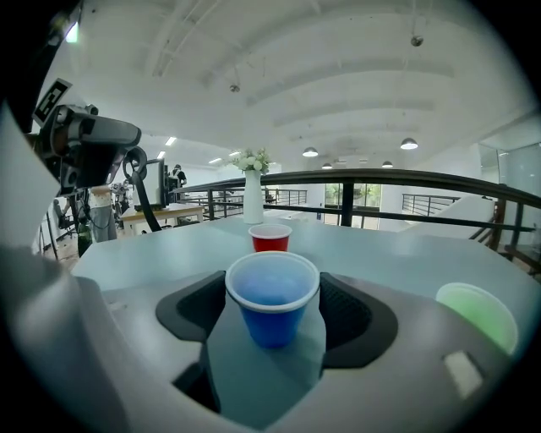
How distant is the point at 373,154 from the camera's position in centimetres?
463.1

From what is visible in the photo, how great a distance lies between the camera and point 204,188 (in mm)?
1490

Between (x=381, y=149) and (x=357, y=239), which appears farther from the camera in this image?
(x=381, y=149)

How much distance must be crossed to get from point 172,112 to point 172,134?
1.749 feet

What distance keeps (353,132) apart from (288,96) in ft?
9.65

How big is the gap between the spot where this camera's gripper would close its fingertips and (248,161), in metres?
0.49

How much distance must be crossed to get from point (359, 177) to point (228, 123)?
12.964 feet

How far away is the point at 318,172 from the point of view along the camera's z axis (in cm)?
70.7

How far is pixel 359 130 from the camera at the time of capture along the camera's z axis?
12.614ft

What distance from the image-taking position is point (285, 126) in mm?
4407

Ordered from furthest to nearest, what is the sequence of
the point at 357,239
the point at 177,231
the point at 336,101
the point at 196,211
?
the point at 336,101 → the point at 196,211 → the point at 177,231 → the point at 357,239

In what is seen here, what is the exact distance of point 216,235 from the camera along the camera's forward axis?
17.00 inches

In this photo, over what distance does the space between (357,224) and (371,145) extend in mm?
4241

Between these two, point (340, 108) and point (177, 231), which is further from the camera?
point (340, 108)

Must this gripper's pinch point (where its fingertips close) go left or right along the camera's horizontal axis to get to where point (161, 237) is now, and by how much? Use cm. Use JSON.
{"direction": "left", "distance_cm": 39.4}

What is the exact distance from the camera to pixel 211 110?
266.0 cm

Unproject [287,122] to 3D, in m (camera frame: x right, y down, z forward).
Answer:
(0.608, -3.322, 4.160)

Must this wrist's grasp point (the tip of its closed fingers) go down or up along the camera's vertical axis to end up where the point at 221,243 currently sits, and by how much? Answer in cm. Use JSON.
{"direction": "down", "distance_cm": 4.1}

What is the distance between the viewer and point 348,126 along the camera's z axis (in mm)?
3828

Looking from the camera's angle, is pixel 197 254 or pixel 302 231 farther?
pixel 302 231

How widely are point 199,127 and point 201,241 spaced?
3586 mm

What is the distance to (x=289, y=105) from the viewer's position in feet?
10.87

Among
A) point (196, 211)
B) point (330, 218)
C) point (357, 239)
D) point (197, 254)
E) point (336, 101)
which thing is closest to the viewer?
point (197, 254)

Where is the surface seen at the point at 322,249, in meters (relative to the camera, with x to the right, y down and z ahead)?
(0.135, 0.100, 0.318)

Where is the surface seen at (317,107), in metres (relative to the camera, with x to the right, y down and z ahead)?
(1.468, -3.325, 3.298)

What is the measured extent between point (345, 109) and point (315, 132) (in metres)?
1.52

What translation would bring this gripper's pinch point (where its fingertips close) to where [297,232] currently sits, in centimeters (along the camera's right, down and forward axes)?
(10.5, 2.4, 35.4)
